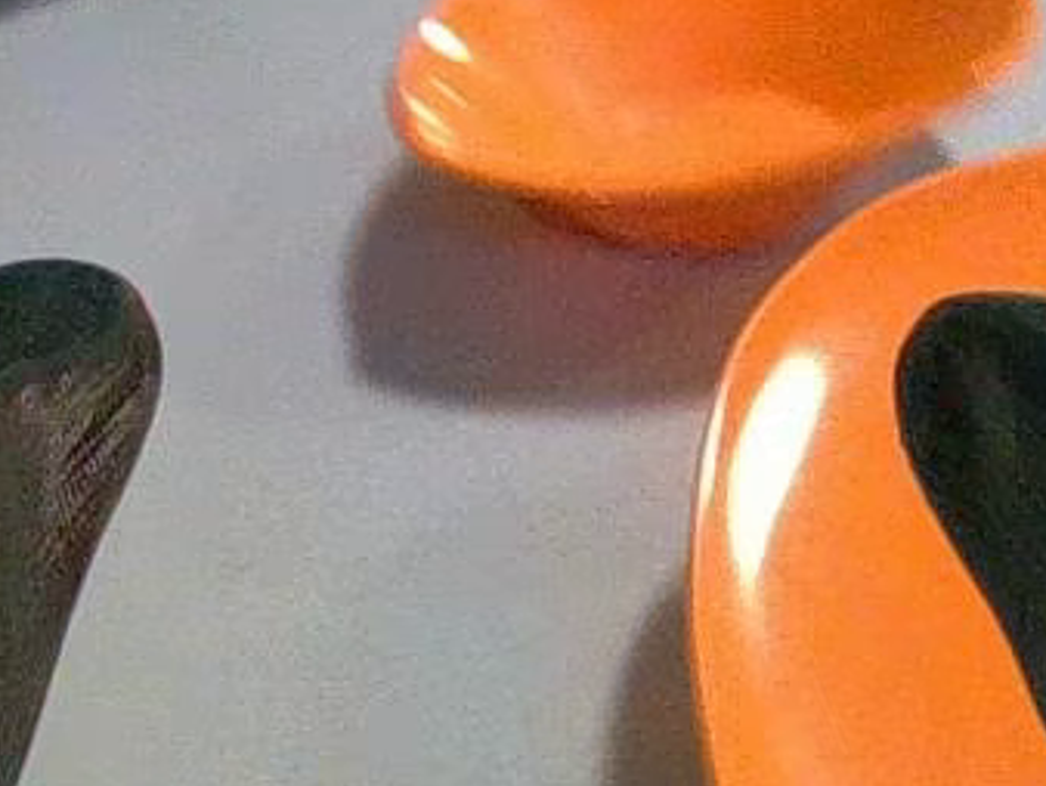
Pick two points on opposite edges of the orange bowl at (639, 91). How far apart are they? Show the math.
True size ~ 16.5 cm
Endpoints: (399, 131), (1037, 25)
Apparent size = sqrt((1037 - 399)**2 + (131 - 25)**2) = 647 px
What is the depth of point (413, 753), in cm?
22.9
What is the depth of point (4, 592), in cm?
7.4
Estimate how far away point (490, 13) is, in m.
0.404
